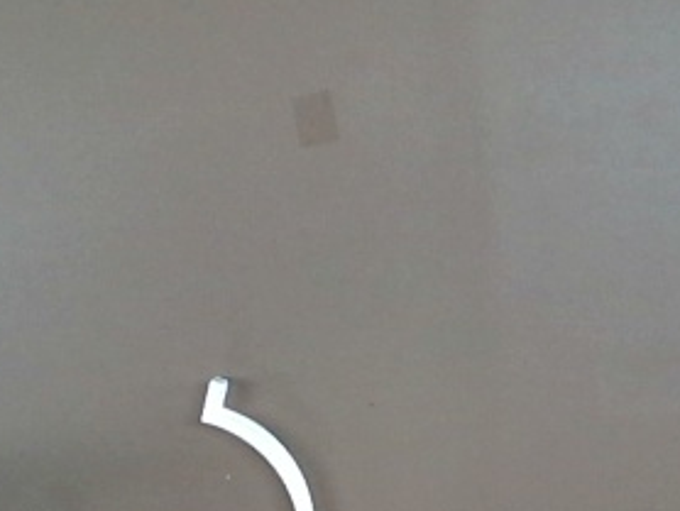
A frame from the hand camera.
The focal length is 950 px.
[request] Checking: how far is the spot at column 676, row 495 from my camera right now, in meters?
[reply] 0.568 m.
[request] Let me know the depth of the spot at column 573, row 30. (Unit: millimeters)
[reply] Roughly 573 mm from the viewpoint.
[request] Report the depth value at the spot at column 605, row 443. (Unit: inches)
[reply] 22.5 in from the camera.
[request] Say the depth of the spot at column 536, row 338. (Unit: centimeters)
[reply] The spot at column 536, row 338 sits about 57.3 cm away.
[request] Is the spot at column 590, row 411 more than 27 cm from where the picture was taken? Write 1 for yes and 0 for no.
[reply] 1
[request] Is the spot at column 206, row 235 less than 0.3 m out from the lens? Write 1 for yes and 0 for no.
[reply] 0
